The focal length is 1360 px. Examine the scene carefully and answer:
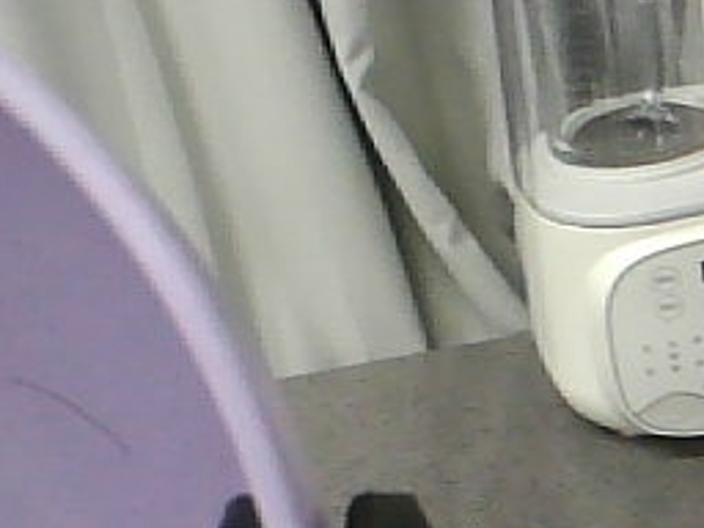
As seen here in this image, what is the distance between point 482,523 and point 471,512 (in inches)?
0.53

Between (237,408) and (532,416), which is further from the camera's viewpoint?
(532,416)

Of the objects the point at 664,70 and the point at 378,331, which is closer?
the point at 664,70

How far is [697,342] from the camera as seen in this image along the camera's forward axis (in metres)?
0.81

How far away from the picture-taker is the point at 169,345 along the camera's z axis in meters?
0.14

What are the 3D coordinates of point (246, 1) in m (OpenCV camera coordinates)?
(-0.070, -0.175, 0.897)

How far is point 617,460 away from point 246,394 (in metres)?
0.79

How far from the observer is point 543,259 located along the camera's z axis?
2.831 ft

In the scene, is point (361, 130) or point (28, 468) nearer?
point (28, 468)

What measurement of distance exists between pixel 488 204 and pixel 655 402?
24.9 centimetres

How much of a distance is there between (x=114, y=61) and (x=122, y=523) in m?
0.82

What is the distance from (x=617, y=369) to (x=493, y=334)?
23.7cm

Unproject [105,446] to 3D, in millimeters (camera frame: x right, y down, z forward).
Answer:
(-28, 20, 152)

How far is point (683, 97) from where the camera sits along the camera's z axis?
89.9 cm

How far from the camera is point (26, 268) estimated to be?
0.476 feet

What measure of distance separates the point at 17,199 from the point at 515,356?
0.91 metres

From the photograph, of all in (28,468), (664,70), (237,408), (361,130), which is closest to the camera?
(237,408)

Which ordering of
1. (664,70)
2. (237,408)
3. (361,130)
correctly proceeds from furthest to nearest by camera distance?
1. (361,130)
2. (664,70)
3. (237,408)

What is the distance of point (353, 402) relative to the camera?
3.327 ft

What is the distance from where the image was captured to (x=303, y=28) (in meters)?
0.90

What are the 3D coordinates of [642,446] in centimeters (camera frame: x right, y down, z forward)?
(18.6, 11.8, 88.0)

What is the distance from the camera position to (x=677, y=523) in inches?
31.38

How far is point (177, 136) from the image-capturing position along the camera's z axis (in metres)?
0.99
